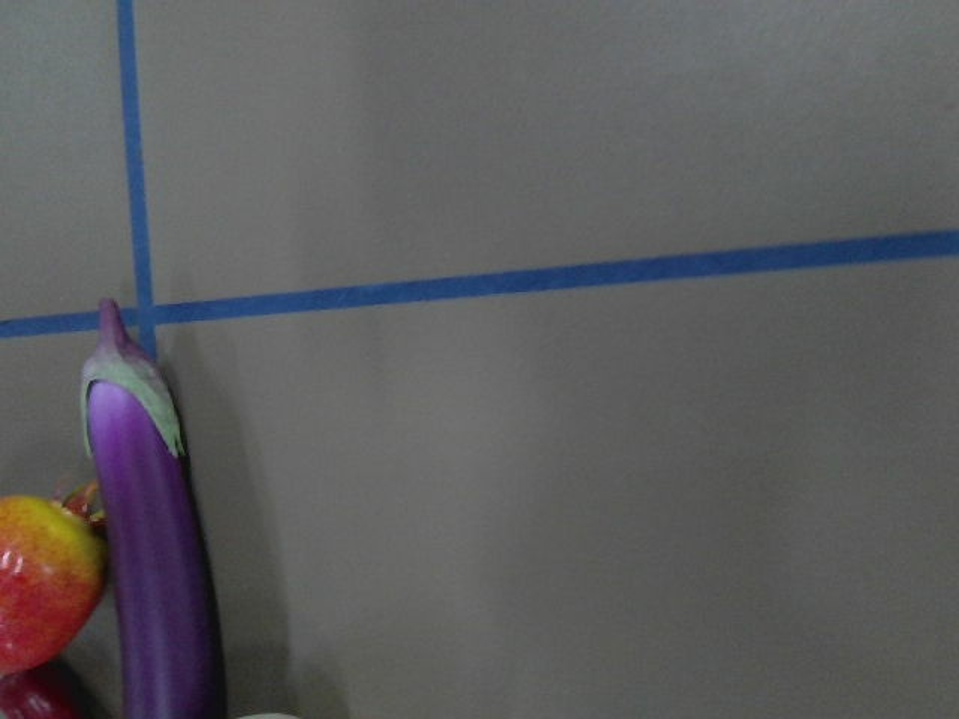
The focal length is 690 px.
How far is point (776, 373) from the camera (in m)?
0.272
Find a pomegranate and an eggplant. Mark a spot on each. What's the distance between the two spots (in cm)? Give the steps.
Pomegranate: pixel (42, 583), depth ≈ 30.0 cm
Eggplant: pixel (152, 554), depth ≈ 31.6 cm
Difference across the image ≈ 4.1 cm
Depth difference = 31.6 − 30.0 = 1.6 cm
Distance = √(difference across the image² + depth difference²) = √(4.1² + 1.6²) = 4.4 cm
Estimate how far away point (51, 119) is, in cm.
36.8
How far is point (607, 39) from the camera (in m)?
0.288
